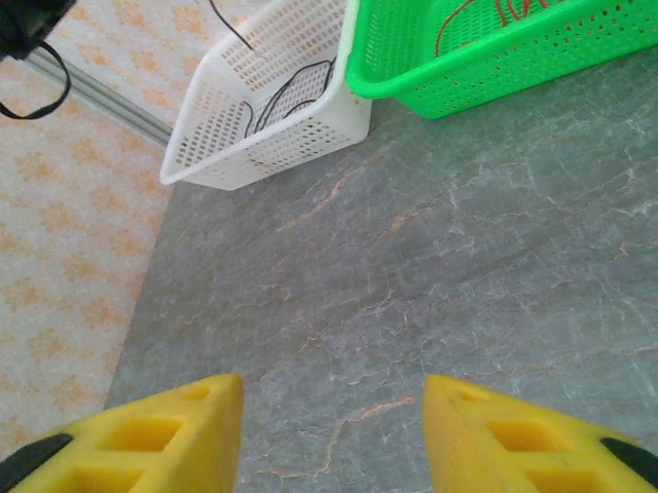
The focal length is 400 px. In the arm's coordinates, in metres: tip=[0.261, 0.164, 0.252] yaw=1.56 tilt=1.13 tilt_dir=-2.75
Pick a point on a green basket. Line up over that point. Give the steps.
Green basket: at (494, 67)
Spot straight below the gripper: (577, 445)
Gap right in the image ≈ 0.030 m, ignoring height (the point only appears left of the landing spot because of the viewpoint)
Gap up in the image ≈ 0.276 m
Image right, in the arm's axes = (cos(yaw), sin(yaw)) = (cos(1.56), sin(1.56)) = (0.011, 1.000)
Image up, in the arm's axes = (-sin(yaw), cos(yaw)) = (-1.000, 0.011)
Move = gap right × image right + gap up × image up = 0.030 × (0.011, 1.000) + 0.276 × (-1.000, 0.011) = (-0.276, 0.033) m
Target = tip + move = (0.261, 0.164) + (-0.276, 0.033) = (-0.015, 0.197) m
Length of the move = √((-0.276)² + 0.033²) = 0.278 m
Already lined up (within 0.02 m)? 0.278 ≥ 0.02, so no
